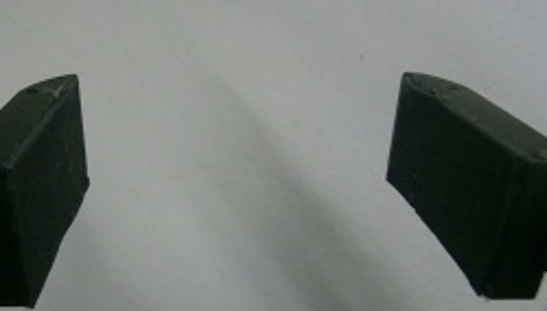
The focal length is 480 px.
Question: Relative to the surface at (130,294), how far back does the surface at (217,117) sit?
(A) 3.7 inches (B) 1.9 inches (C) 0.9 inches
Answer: (C) 0.9 inches

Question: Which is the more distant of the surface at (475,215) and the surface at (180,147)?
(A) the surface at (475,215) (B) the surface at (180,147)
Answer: (B) the surface at (180,147)

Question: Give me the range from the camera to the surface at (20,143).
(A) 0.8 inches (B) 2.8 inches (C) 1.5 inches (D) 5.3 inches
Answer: (B) 2.8 inches

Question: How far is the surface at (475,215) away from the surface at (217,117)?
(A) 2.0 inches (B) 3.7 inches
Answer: (B) 3.7 inches

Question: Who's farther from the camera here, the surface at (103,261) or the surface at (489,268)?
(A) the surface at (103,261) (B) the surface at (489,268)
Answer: (A) the surface at (103,261)

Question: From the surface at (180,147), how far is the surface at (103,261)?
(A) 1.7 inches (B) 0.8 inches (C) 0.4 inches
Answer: (A) 1.7 inches

